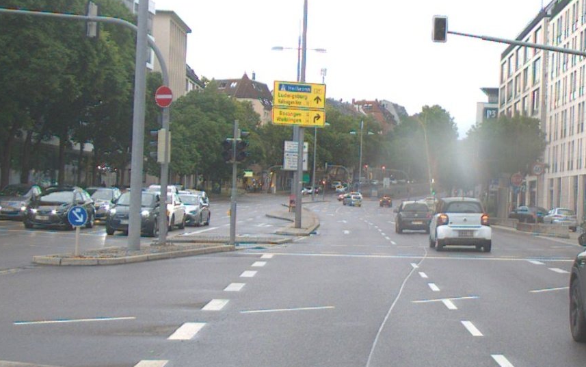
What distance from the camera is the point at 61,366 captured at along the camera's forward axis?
404 inches

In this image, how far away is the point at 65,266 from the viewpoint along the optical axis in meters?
23.4

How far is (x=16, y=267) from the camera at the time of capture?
22.7 m

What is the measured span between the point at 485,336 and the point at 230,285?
6870 mm

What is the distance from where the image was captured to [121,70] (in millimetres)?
62811

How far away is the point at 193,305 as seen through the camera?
15.6 m

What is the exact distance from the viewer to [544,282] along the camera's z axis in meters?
20.0

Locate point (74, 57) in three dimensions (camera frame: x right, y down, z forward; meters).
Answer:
(-11.98, -6.61, 62.19)

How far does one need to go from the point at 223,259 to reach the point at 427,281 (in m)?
6.75

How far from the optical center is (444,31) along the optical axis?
31720 millimetres

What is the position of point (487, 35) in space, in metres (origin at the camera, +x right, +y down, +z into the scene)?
(5.69, -4.10, 31.87)

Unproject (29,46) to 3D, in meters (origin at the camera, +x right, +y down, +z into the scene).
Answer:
(-11.84, -5.85, 50.93)

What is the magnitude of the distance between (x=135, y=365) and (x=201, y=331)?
2532 mm

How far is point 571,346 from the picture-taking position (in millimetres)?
11550

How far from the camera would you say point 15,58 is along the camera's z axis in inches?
2002
